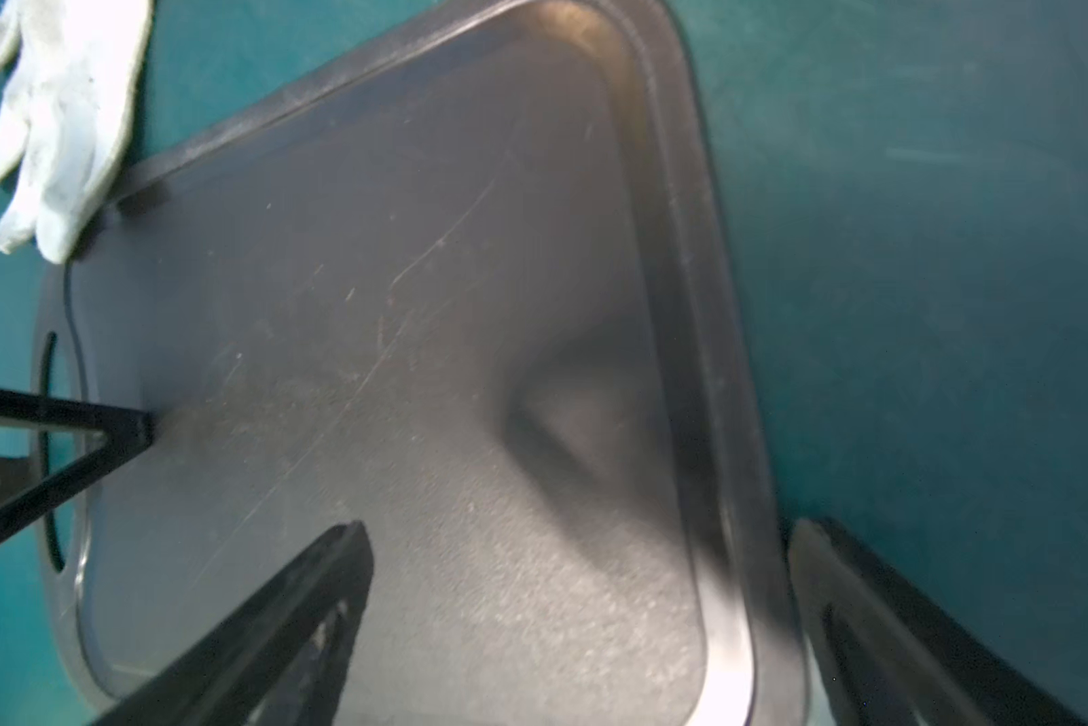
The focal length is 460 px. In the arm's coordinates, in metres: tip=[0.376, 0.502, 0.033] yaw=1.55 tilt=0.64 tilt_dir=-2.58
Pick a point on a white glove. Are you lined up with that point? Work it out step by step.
White glove: at (78, 7)
Going straight down, the gripper lands at: (608, 548)
Gap right in the image ≈ -0.222 m
Gap up in the image ≈ 0.168 m
Image right, in the arm's axes = (cos(yaw), sin(yaw)) = (cos(1.55), sin(1.55)) = (0.021, 1.000)
Image up, in the arm's axes = (-sin(yaw), cos(yaw)) = (-1.000, 0.021)
Move = gap right * image right + gap up * image up = -0.222 * (0.021, 1.000) + 0.168 * (-1.000, 0.021) = (-0.173, -0.218) m
Target = tip + move = (0.376, 0.502) + (-0.173, -0.218) = (0.203, 0.284) m
Distance to move = sqrt((-0.173)^2 + (-0.218)^2) = 0.278 m
Lined up (within 0.02 m)? 0.278 >= 0.02, so no
